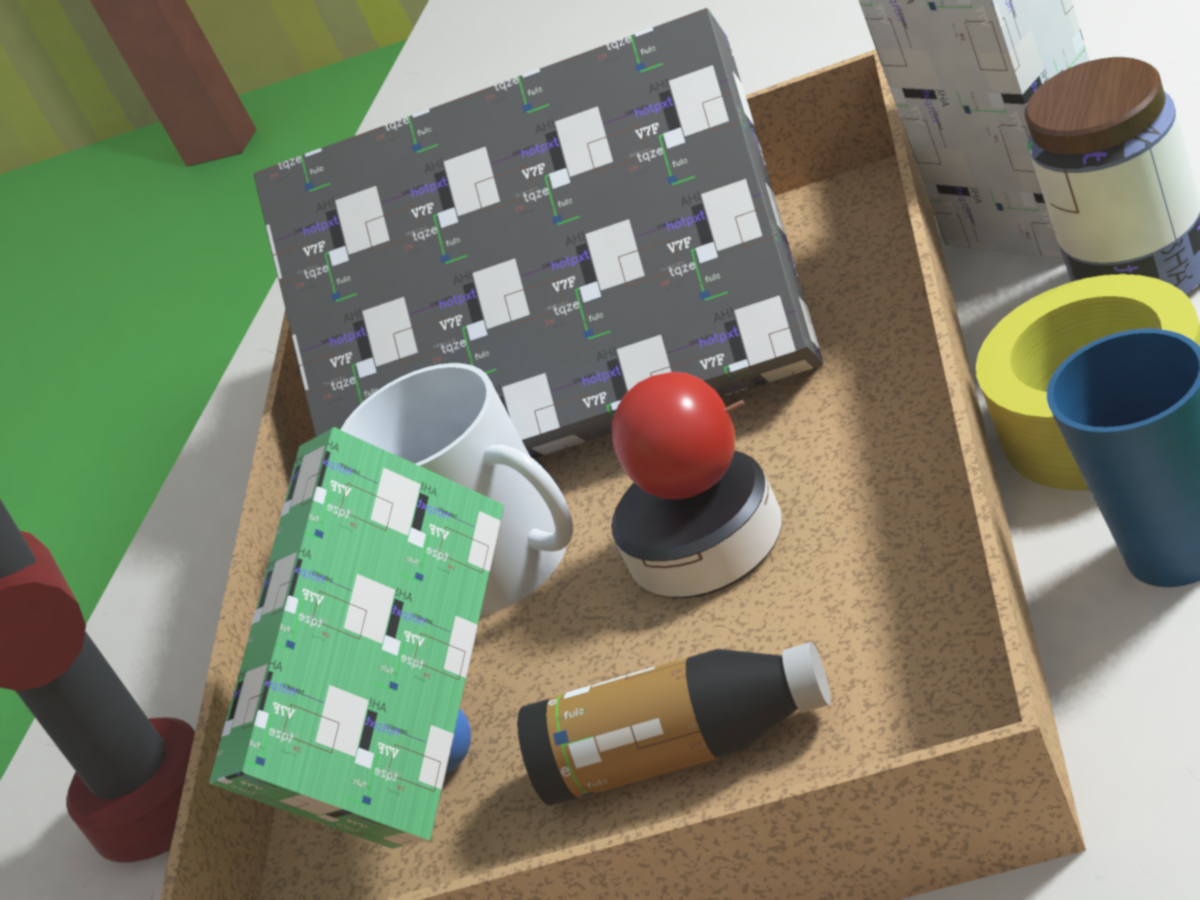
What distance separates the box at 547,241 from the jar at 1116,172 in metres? 0.319 m.
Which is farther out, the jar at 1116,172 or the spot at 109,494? The spot at 109,494.
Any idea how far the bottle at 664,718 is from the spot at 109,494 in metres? 2.146 m.
